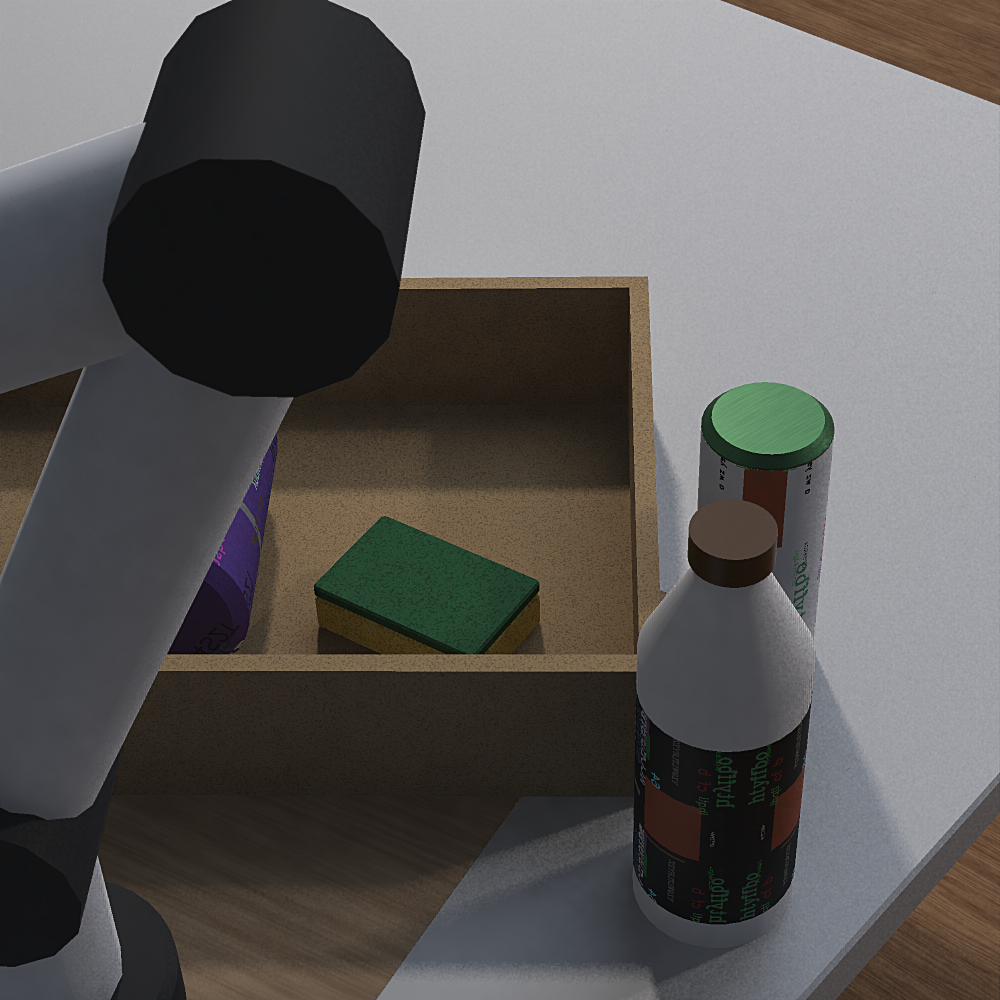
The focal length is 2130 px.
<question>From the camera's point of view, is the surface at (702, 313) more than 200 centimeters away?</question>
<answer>no</answer>
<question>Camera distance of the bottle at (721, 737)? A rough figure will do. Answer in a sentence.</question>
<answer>That's 74 centimeters.</answer>
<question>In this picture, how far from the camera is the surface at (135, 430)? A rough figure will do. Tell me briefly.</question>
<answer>Estimated at 57 centimeters.</answer>
